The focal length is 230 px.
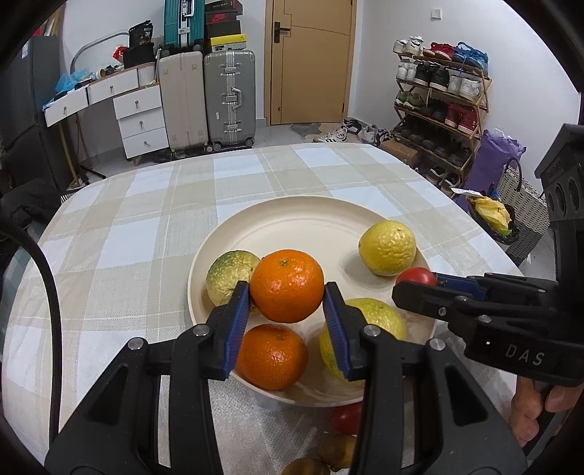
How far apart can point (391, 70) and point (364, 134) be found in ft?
2.688

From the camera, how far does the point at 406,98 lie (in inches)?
56.94

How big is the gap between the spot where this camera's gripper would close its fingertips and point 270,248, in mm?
112

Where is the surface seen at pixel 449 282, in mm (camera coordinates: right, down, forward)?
(143, 46, 155)

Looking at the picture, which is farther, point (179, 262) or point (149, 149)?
point (149, 149)

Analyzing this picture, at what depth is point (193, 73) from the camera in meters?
1.291

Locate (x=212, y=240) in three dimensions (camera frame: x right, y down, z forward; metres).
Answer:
(-0.073, 0.010, 0.215)

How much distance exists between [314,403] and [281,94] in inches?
100.74

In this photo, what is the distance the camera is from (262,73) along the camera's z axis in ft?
6.189

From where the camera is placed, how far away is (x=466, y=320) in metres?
0.107

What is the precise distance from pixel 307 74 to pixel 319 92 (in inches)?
10.97

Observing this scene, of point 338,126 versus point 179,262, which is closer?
point 179,262

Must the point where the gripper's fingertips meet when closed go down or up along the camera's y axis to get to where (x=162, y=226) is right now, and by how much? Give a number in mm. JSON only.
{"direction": "up", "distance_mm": 40}

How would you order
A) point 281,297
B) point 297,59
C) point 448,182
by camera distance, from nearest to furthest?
1. point 281,297
2. point 448,182
3. point 297,59

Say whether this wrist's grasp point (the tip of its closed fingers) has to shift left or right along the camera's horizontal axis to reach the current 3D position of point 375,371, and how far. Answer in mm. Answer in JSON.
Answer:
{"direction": "right", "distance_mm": 27}

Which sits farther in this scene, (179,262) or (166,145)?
(166,145)

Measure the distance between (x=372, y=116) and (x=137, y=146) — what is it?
8.061 ft

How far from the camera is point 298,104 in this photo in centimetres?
226.8

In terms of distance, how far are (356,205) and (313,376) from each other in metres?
0.196

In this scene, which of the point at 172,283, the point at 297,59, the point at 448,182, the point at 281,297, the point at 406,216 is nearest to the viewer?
the point at 281,297

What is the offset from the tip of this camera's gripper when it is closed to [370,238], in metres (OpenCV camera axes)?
(0.078, -0.027, 0.068)

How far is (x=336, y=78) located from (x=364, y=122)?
652 mm

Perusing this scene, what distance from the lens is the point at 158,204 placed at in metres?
0.310

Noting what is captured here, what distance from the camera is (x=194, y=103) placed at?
144.6 cm

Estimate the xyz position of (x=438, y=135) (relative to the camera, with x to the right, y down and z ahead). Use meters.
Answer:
(1.248, -0.776, 1.409)

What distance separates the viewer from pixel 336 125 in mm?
2575

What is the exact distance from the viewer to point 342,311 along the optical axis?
89 mm
